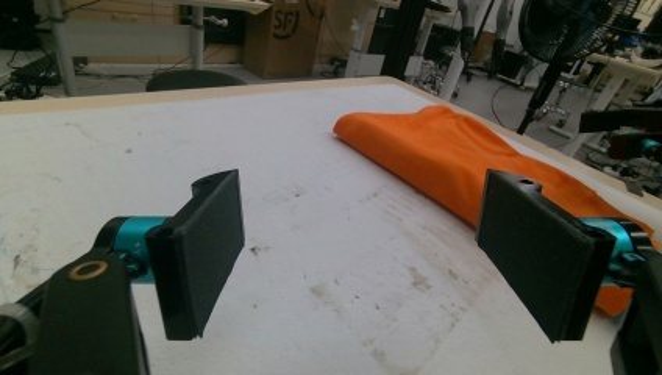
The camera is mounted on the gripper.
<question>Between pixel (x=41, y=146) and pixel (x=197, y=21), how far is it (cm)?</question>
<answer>Approximately 167.3 cm.</answer>
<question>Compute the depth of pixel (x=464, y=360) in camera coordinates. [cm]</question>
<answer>Approximately 19.4 cm.</answer>
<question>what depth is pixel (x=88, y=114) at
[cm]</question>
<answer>Approximately 32.3 cm.</answer>
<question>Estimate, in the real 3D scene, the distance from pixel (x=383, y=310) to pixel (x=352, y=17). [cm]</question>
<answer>Approximately 291.5 cm.</answer>
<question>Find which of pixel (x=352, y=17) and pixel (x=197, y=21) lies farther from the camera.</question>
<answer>Pixel (x=352, y=17).</answer>
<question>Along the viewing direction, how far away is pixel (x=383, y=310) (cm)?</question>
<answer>Approximately 21.0 cm.</answer>
